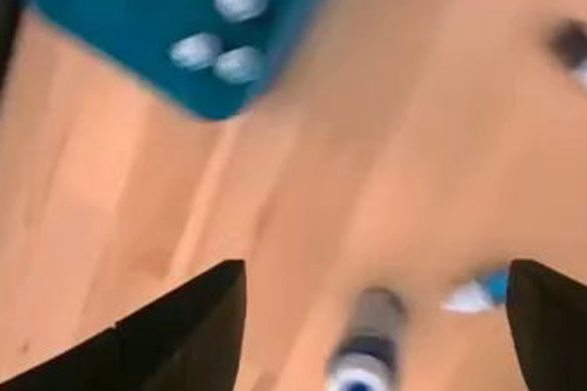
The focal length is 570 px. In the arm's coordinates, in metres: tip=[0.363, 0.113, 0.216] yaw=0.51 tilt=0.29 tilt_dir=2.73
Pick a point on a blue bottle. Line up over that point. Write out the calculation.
Blue bottle: pixel (364, 369)
Going straight down, the gripper lands at: (416, 180)
Error right in the picture: about -0.020 m
Error up in the picture: about -0.078 m
Picture right, in the arm's axes = (cos(yaw), sin(yaw)) = (cos(0.51), sin(0.51)) = (0.873, 0.488)
Picture up, in the arm's axes = (-sin(yaw), cos(yaw)) = (-0.488, 0.873)
Move = error right * picture right + error up * picture up = -0.020 * (0.873, 0.488) + (-0.078) * (-0.488, 0.873) = (0.021, -0.078) m
Goal = tip + move = (0.363, 0.113) + (0.021, -0.078) = (0.384, 0.035) m
Length of the move = sqrt(0.021^2 + (-0.078)^2) = 0.081 m
Lined up before the move (within 0.02 m)? 0.081 >= 0.02, so no
